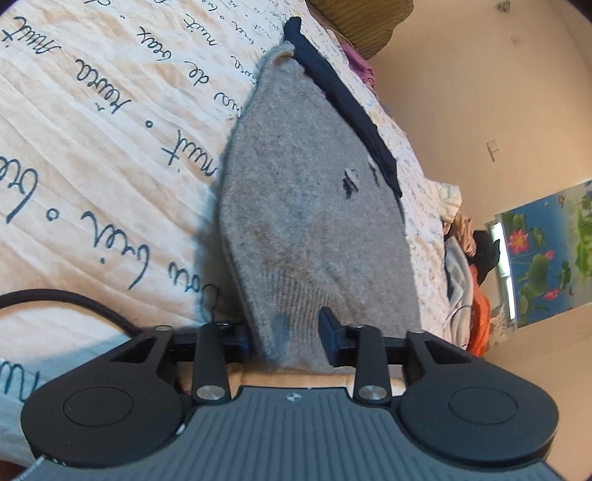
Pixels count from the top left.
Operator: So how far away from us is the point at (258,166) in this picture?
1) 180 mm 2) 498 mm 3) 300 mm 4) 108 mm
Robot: 1)
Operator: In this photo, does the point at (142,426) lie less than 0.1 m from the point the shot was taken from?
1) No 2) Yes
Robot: 2)
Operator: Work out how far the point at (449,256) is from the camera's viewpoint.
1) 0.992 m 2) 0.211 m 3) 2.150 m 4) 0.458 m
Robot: 1)
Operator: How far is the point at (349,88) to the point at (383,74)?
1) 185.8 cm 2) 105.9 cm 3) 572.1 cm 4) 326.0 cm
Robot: 1)
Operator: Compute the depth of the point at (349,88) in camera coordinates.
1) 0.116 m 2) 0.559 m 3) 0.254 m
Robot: 2)
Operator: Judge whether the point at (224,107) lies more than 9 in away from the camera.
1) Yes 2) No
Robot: 2)
